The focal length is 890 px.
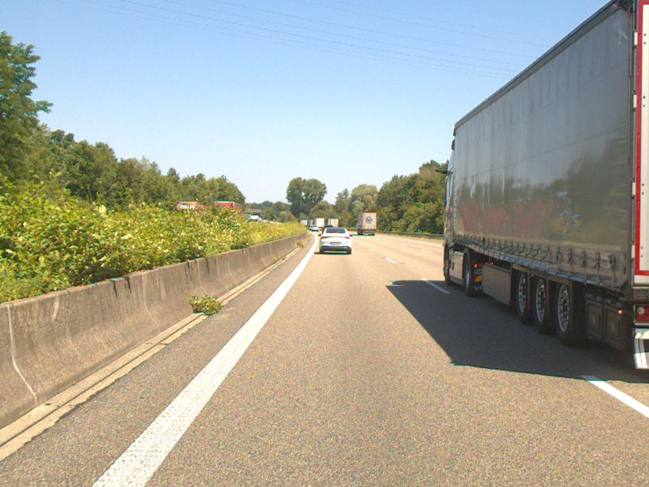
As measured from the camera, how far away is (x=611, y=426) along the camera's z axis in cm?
680

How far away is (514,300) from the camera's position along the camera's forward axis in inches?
596

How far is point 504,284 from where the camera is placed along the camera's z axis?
16.1 m

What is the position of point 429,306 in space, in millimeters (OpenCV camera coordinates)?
(2014, 1150, 16969)

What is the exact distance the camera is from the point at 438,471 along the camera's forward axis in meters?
5.61

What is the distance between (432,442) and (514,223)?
357 inches

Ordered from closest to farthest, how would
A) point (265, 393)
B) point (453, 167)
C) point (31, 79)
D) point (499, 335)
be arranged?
point (265, 393) → point (499, 335) → point (453, 167) → point (31, 79)

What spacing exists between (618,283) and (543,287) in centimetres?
389

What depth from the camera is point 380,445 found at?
6229mm

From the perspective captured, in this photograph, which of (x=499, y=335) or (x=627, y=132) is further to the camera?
(x=499, y=335)

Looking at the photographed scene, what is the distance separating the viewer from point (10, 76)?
67.2 metres

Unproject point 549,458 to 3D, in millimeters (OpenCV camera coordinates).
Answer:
(1510, 1373, 5926)

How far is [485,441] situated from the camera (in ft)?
20.9

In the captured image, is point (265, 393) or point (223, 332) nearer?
point (265, 393)

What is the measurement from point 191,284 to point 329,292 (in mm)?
4774

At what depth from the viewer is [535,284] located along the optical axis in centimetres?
1366

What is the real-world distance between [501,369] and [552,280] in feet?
11.1

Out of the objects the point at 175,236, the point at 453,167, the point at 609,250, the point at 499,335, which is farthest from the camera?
the point at 453,167

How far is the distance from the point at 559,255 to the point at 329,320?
421 cm

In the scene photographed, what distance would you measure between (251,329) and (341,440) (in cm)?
676

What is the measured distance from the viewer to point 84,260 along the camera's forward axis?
32.6 ft

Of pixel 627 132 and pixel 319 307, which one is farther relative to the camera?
pixel 319 307

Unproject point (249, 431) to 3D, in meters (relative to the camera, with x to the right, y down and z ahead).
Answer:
(-0.55, 1.32, 6.58)
